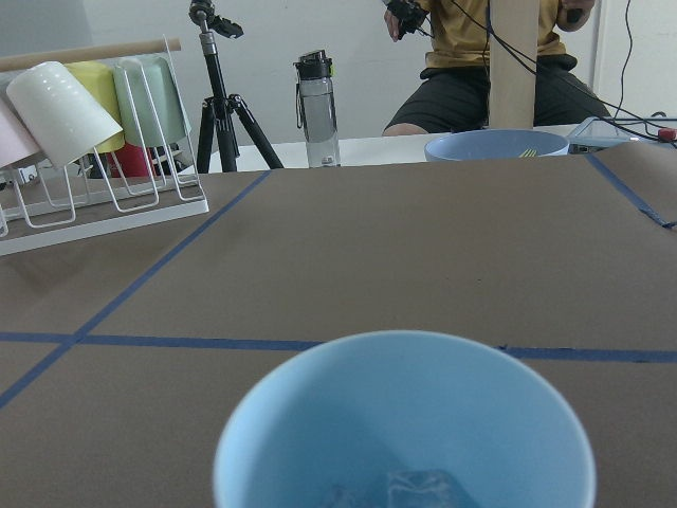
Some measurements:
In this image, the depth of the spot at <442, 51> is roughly 156.0 cm.
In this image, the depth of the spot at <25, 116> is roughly 45.1 cm.
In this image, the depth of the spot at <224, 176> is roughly 67.2 cm.
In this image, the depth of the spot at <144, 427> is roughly 24.1 cm.
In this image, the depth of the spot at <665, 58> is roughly 216.0 cm.
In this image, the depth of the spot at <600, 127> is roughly 100.9 cm.
